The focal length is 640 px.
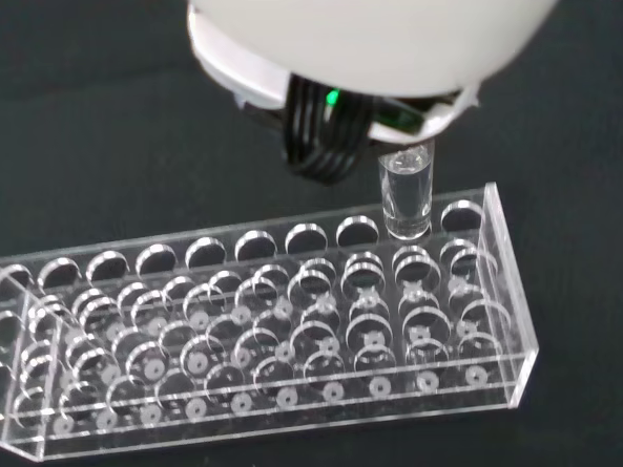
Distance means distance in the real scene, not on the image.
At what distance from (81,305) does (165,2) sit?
10.29 inches

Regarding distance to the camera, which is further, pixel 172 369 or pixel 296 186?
pixel 296 186

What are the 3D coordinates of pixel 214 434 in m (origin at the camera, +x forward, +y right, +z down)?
(0.324, -0.049, 0.102)

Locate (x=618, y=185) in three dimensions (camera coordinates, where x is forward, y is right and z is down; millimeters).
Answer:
(364, 173, -27)

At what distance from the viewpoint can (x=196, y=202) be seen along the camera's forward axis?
40.3 centimetres

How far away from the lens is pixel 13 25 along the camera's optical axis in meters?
0.520

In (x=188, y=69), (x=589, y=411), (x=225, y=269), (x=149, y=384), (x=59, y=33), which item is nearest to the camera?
(x=589, y=411)

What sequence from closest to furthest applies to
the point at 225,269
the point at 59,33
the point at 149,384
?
the point at 149,384 → the point at 225,269 → the point at 59,33

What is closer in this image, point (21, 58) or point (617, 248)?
point (617, 248)

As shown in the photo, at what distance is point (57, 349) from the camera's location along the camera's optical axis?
0.357 meters

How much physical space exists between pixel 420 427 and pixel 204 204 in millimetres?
187

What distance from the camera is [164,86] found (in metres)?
0.459

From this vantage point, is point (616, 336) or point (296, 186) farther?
point (296, 186)

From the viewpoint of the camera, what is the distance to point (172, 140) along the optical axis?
43.2 cm

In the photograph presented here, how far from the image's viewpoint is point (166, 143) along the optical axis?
43.1 cm

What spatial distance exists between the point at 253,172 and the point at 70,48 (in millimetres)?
198

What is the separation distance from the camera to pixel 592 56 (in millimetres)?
415

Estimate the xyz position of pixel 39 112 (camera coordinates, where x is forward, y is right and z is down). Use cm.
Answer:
(46.4, -19.4, -8.6)

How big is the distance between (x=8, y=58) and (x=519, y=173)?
388 mm

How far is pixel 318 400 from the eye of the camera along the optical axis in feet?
1.061

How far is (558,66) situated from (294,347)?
0.249 metres

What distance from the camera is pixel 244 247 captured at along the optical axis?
376mm

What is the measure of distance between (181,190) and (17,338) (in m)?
0.128
